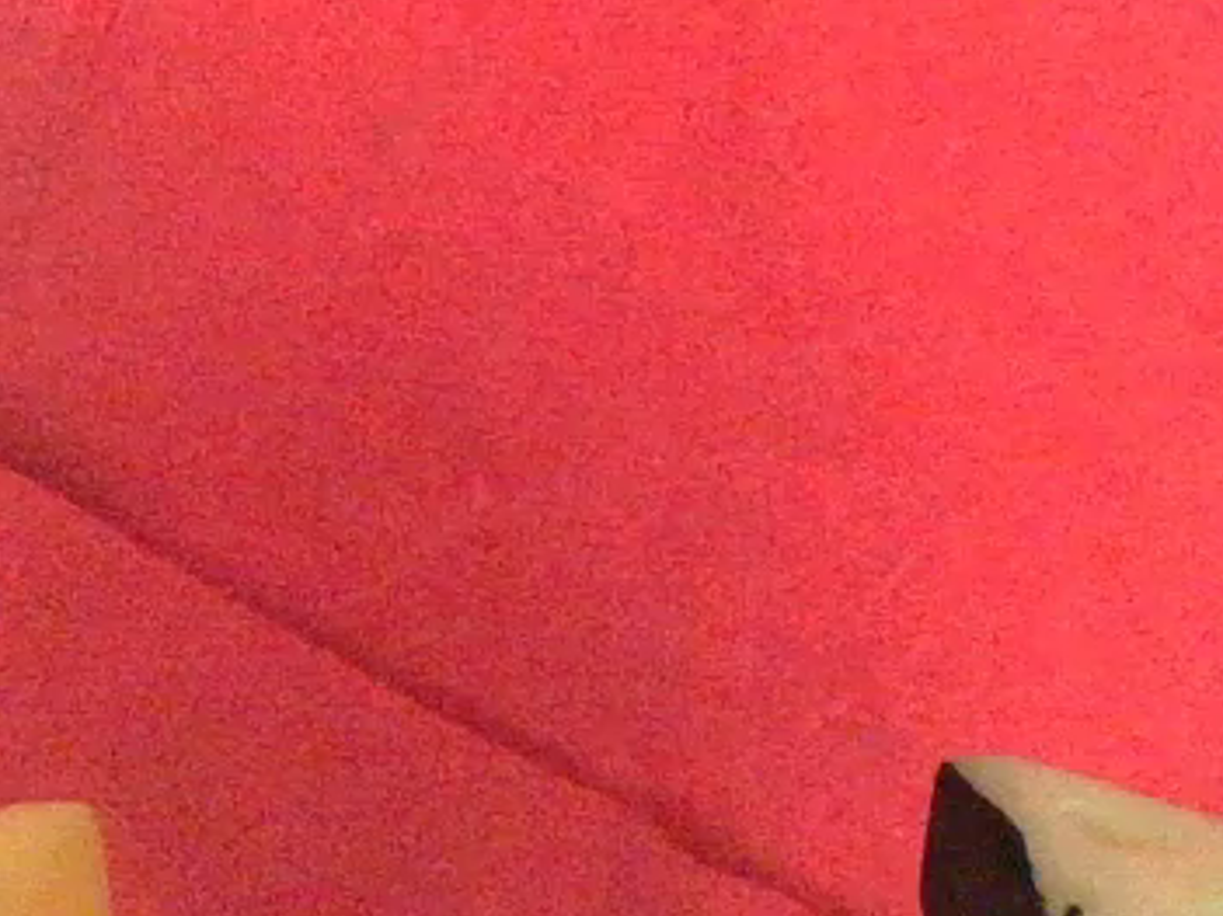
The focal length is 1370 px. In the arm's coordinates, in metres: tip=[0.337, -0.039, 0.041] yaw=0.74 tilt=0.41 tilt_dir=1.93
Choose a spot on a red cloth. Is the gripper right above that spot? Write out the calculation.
Red cloth: pixel (733, 148)
Where the gripper would land: (463, 691)
Gap right in the picture ≈ 0.025 m
Gap up in the picture ≈ 0.049 m
Picture right, in the arm's axes = (cos(yaw), sin(yaw)) = (cos(0.74), sin(0.74)) = (0.738, 0.674)
Picture up, in the arm's axes = (-sin(yaw), cos(yaw)) = (-0.674, 0.738)
Move = gap right × picture right + gap up × picture up = 0.025 × (0.738, 0.674) + 0.049 × (-0.674, 0.738) = (-0.015, 0.053) m
Target = tip + move = (0.337, -0.039) + (-0.015, 0.053) = (0.322, 0.014) m
Distance to move = √((-0.015)² + 0.053²) = 0.055 m
Lined up (within 0.02 m)? 0.055 ≥ 0.02, so no
